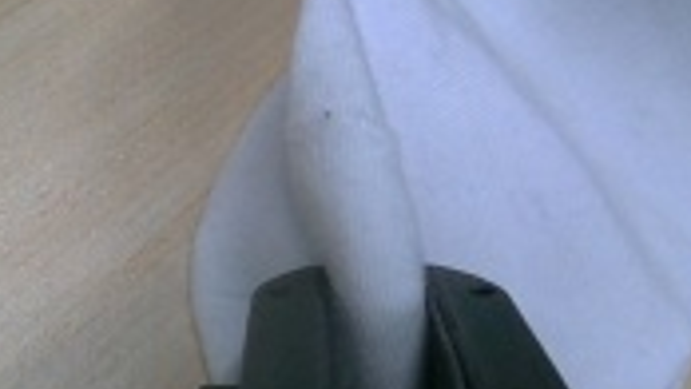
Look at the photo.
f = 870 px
Q: Farther one, point (347,323) or point (33,156)? Reply in plain English.
A: Between point (347,323) and point (33,156), the more distant from the lens is point (33,156).
Q: For point (649,73) and point (343,148), whose distance to the camera is larger? Reply in plain English.
A: Comparing how far point (649,73) and point (343,148) are from the camera, the farther is point (649,73).
Q: Camera distance of point (315,315)? Round it. Reply in plain English.
A: The distance from the camera to point (315,315) is 8 centimeters.
Q: Camera-to-point (53,379) range? Round it. Reply in plain English.
A: The z-distance from the camera to point (53,379) is 10 centimeters.
Q: I'd like the distance from the camera to point (101,371). Round it. Reply in plain English.
A: In camera coordinates, point (101,371) has a depth of 10 centimeters.
Q: Estimate the distance that separates point (343,148) and point (33,156). Round it. Reply in plain English.
A: Taking depth into account, point (343,148) and point (33,156) are 4 centimeters apart.
Q: how far is point (53,379) from point (315,315) in real life
Round it. Reply in plain English.
A: Going straight from point (315,315) to point (53,379) covers 4 centimeters.
